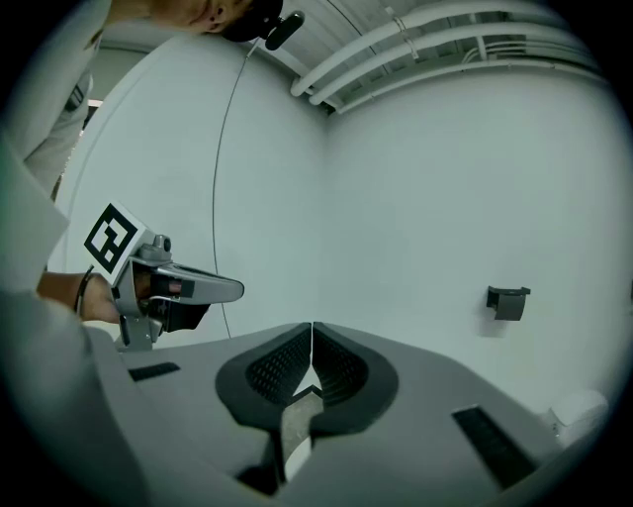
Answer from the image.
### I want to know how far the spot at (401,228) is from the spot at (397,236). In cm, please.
Roughly 5.1 cm.

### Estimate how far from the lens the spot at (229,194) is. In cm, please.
Approximately 69.3 cm.

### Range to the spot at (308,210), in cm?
It's 111.6 cm away.

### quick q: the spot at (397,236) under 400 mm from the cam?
no

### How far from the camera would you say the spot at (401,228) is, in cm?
78.9 cm.

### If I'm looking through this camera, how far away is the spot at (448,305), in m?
About 0.566 m from the camera.

